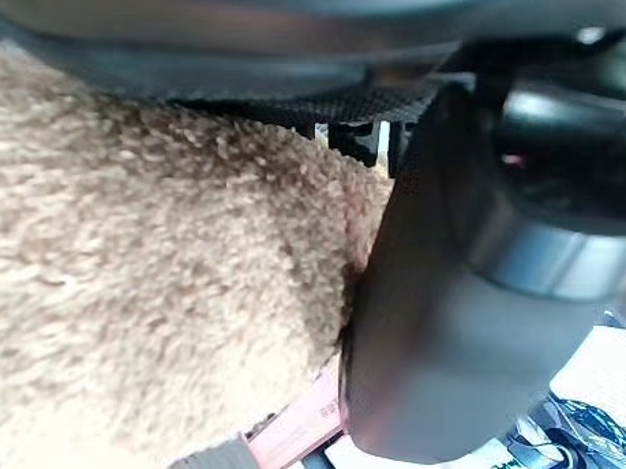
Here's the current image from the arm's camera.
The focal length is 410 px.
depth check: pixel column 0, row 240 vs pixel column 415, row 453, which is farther pixel column 415, row 453
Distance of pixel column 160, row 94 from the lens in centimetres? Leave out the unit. 7.0
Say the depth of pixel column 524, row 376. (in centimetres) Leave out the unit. 7.0
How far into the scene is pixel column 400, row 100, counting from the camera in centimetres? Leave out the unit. 6.9
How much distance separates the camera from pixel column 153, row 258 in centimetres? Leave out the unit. 7.3
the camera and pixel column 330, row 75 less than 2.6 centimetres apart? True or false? False.
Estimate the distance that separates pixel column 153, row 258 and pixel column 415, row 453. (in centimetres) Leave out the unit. 6.7
